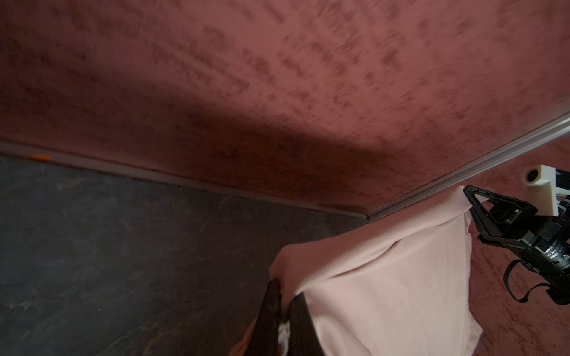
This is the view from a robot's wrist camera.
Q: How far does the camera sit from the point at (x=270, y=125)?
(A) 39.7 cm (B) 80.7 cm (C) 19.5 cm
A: A
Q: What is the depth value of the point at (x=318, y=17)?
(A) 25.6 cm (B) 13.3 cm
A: A
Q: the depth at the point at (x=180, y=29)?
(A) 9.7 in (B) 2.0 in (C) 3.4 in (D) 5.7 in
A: A
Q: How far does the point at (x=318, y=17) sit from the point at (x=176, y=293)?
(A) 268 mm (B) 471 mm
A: B
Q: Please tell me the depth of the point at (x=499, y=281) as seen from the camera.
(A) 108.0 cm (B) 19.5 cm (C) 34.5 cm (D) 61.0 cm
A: D
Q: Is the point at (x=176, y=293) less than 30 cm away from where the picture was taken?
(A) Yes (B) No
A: B
